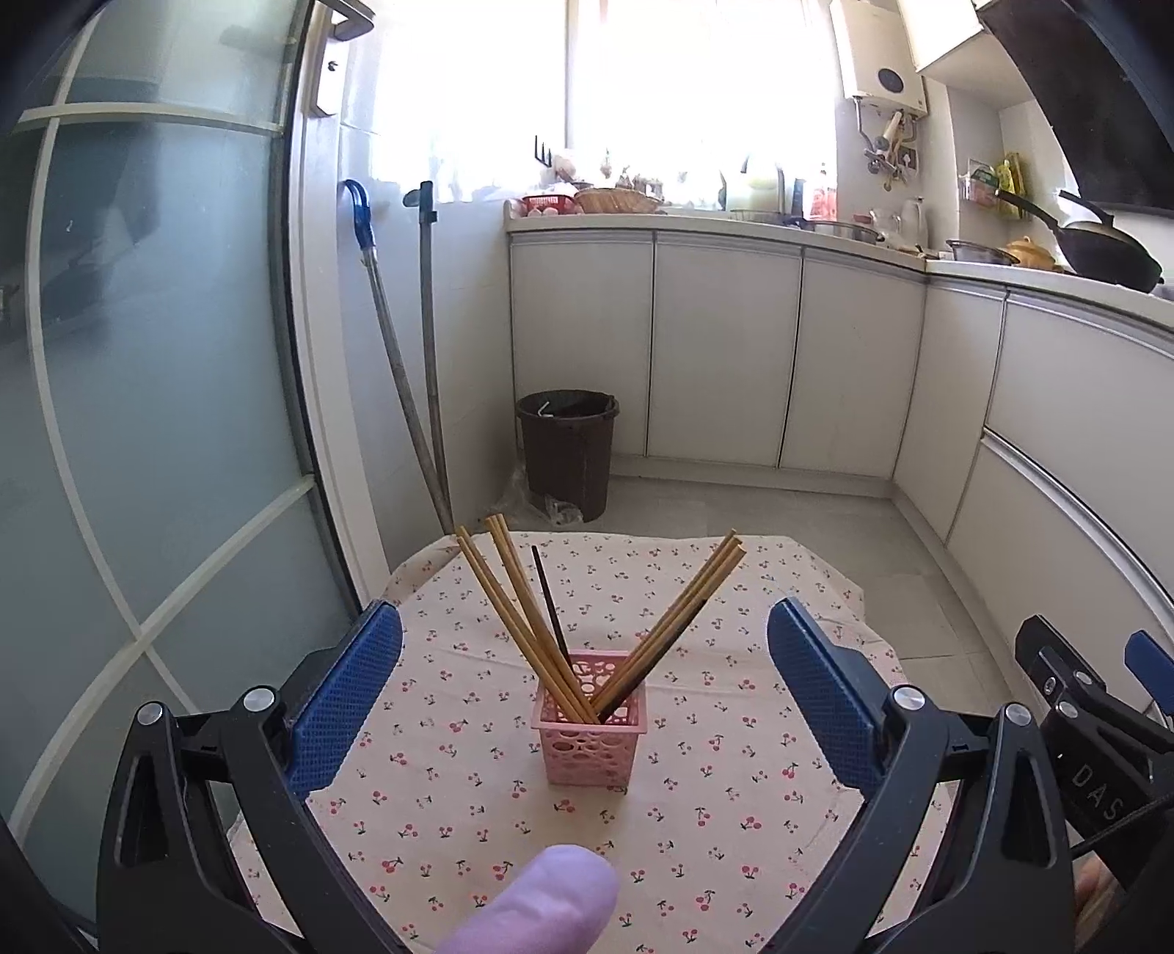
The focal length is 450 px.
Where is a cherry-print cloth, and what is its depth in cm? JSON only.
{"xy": [731, 813], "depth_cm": 27.7}
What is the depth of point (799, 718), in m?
0.36
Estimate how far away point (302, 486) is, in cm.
39.7
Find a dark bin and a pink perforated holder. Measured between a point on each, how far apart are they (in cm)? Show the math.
Dark bin: pixel (564, 425), depth: about 103.5 cm
Pink perforated holder: pixel (577, 753), depth: about 28.3 cm
Gap in the image plane: about 32.2 cm
Depth gap = 103.5 - 28.3 = 75.2 cm
Distance = sqrt(gap in the image plane^2 + depth gap^2) = sqrt(32.2^2 + 75.2^2) = 81.8 cm
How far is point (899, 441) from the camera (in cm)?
114.6
